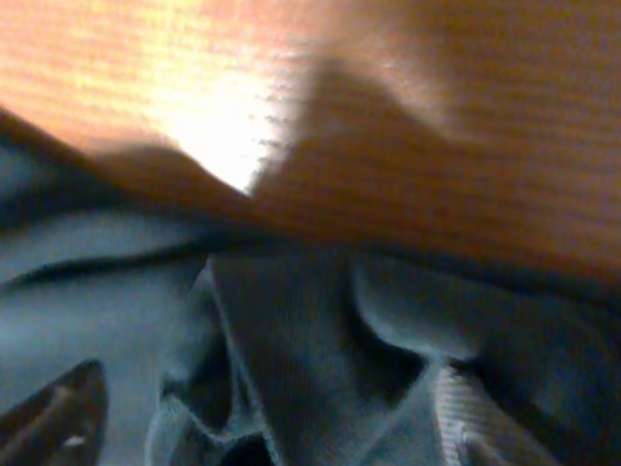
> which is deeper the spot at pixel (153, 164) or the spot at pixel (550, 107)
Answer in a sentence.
Measured from the camera, the farther of the spot at pixel (153, 164) and the spot at pixel (550, 107) is the spot at pixel (153, 164).
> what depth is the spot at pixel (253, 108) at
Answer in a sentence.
The camera is separated from the spot at pixel (253, 108) by 11.1 centimeters.
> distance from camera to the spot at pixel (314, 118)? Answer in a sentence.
The estimated depth of the spot at pixel (314, 118) from the camera is 10.9 centimeters.
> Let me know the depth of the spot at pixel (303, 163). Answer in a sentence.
Looking through the camera, the spot at pixel (303, 163) is about 11.4 centimeters away.
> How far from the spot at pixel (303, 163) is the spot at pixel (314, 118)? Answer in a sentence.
Going straight from the spot at pixel (314, 118) to the spot at pixel (303, 163) covers 1.2 centimeters.
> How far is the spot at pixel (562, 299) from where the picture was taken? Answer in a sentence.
In this image, the depth of the spot at pixel (562, 299) is roughly 10.8 centimeters.
